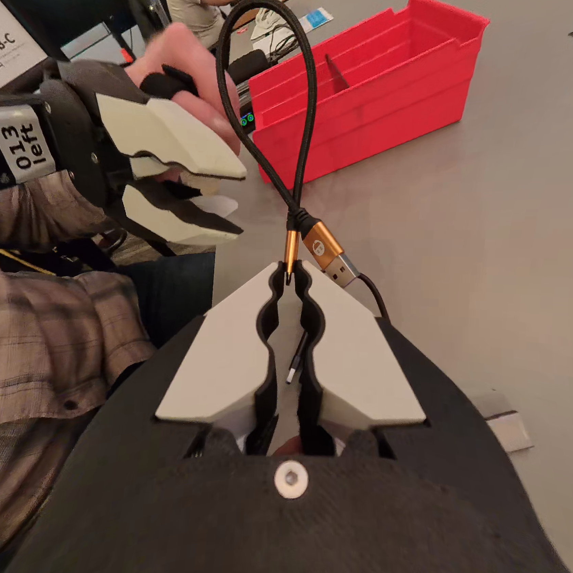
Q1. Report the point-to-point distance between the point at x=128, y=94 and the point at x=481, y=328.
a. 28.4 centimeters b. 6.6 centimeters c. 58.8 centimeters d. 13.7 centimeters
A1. a

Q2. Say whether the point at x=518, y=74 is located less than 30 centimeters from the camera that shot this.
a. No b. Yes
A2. a

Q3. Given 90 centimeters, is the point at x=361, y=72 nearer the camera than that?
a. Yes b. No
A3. a

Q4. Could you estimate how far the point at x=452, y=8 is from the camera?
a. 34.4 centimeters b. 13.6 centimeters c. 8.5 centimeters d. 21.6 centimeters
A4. a

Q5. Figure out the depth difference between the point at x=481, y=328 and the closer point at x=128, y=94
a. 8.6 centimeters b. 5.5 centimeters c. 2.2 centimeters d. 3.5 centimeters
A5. a

